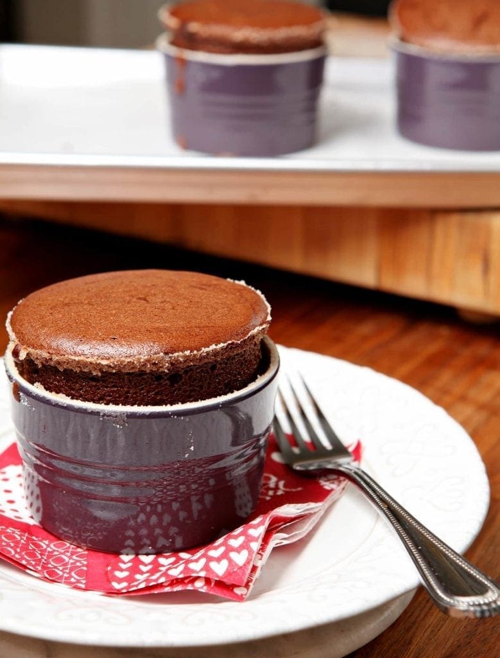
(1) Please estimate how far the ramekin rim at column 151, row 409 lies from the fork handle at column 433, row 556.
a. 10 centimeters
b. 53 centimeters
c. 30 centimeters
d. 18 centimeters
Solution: a
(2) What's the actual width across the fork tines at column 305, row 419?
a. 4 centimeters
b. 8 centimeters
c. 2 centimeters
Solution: c
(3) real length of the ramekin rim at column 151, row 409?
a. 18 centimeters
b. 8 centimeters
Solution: b
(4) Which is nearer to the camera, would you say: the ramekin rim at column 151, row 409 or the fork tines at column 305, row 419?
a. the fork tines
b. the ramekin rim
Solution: b
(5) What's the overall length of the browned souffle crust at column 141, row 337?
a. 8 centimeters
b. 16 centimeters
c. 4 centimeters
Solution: a
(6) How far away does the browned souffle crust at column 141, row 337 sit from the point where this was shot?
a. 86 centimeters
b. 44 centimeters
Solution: b
